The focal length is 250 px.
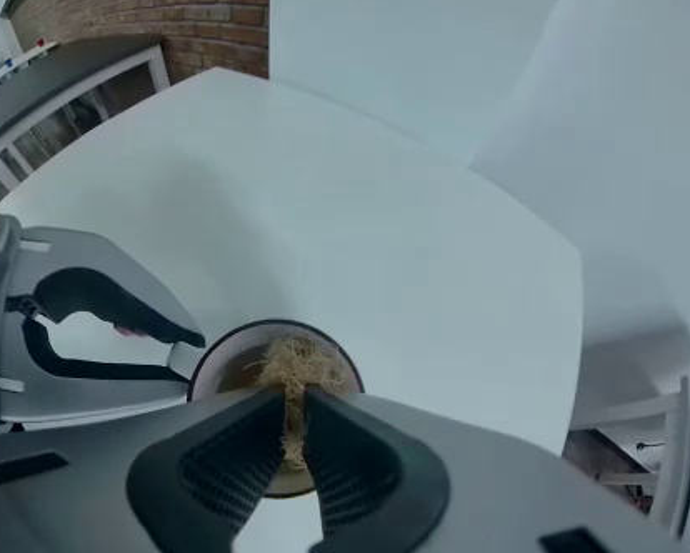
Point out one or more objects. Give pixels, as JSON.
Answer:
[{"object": "cup", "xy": [215, 355]}]

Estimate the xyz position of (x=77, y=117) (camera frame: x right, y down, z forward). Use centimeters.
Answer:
(-204.0, -125.0, 105.7)

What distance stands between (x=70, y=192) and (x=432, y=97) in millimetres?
549

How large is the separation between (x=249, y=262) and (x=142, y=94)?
121.4 cm

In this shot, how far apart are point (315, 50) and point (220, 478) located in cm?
51.4

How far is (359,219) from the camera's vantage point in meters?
0.29

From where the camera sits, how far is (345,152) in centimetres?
33.7

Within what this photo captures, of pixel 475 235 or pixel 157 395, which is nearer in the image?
pixel 157 395

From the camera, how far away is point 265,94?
1.236 ft

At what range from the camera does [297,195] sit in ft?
0.94

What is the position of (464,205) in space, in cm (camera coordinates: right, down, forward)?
(16.9, -9.6, 34.0)

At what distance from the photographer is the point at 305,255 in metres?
0.25

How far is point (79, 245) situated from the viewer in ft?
0.28

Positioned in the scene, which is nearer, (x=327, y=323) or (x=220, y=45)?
(x=327, y=323)

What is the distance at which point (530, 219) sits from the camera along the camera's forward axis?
14.51 inches

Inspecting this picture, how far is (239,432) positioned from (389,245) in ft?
0.79

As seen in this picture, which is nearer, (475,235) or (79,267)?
(79,267)

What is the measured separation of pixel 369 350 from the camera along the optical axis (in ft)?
0.75
